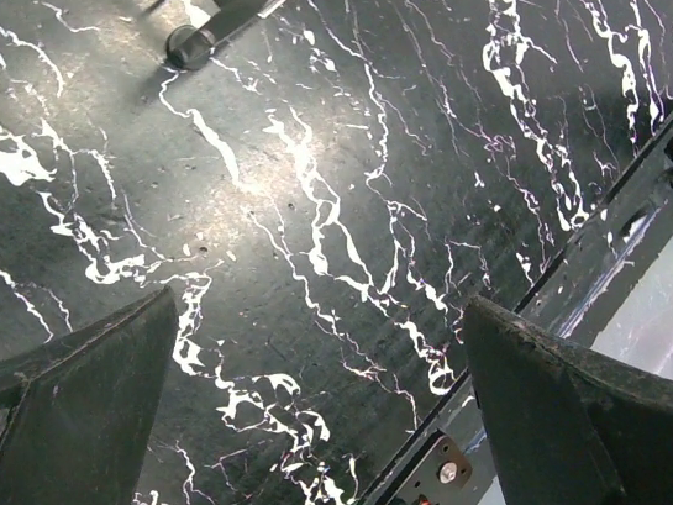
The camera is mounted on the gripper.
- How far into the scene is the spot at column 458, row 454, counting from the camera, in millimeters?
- 453 mm
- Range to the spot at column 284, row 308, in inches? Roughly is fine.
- 13 in
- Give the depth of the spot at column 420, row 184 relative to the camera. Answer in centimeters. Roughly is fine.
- 37 cm
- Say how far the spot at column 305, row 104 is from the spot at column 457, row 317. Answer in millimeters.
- 224 mm
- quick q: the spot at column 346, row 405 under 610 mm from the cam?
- yes
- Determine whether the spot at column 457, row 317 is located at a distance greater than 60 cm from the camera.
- no
